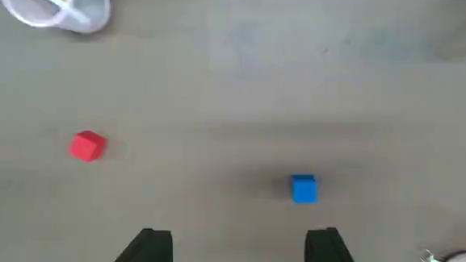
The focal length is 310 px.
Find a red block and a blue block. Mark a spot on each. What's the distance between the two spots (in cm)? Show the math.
Red block: pixel (86, 147), depth ≈ 47.8 cm
Blue block: pixel (302, 183), depth ≈ 47.7 cm
Difference across the image ≈ 33.6 cm
Depth difference = 47.8 - 47.7 = 0.1 cm
Straight-line distance = √(difference across the image² + depth difference²) = √(33.6² + 0.1²) = 33.6 cm
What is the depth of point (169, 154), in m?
0.509
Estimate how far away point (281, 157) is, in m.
0.502
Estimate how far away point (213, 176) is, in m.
0.513
